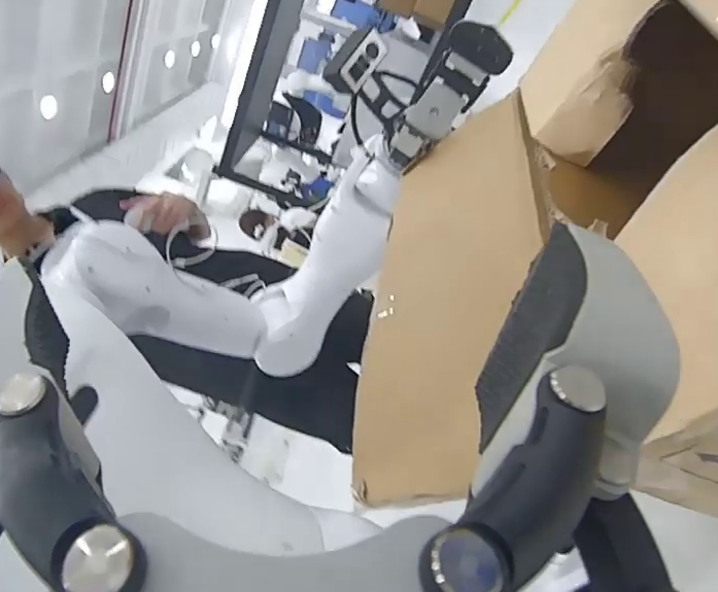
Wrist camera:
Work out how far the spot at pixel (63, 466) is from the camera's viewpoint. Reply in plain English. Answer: In this image, the depth of the spot at pixel (63, 466) is roughly 72 millimeters.
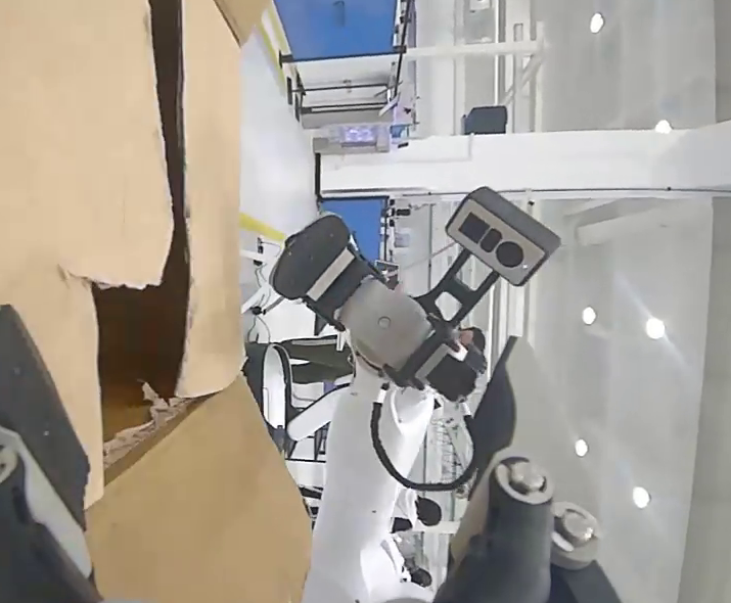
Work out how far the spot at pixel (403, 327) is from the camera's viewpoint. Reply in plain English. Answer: In this image, the depth of the spot at pixel (403, 327) is roughly 327 millimeters.
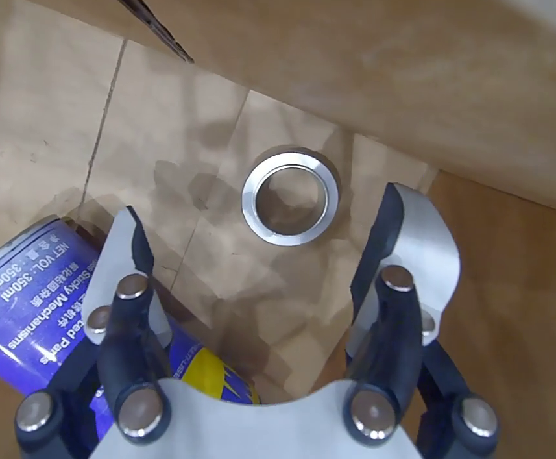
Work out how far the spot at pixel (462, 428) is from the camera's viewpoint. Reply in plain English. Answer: In this image, the depth of the spot at pixel (462, 428) is roughly 71 millimeters.
